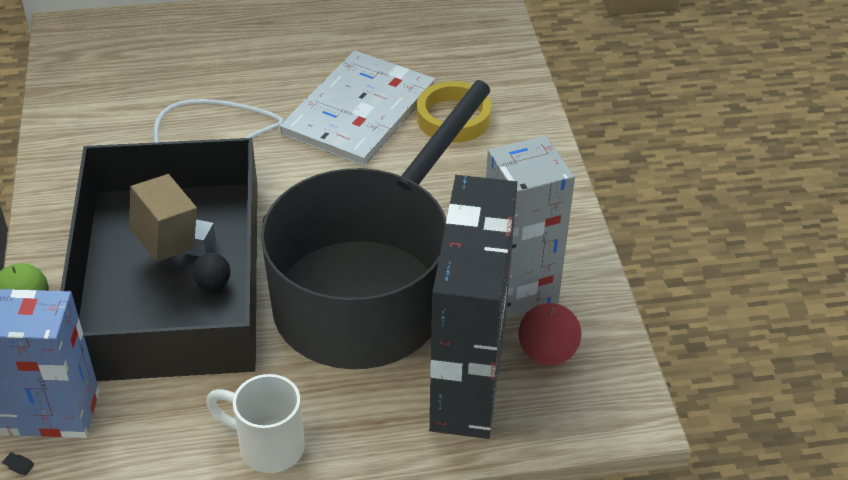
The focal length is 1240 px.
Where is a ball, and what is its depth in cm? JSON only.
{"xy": [211, 271], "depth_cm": 137.9}
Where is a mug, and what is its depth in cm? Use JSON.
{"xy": [264, 408], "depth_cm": 126.4}
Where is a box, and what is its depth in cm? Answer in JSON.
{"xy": [162, 217], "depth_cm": 135.2}
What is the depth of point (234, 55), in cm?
172.7
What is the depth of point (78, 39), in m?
1.749
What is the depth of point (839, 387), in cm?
227.9
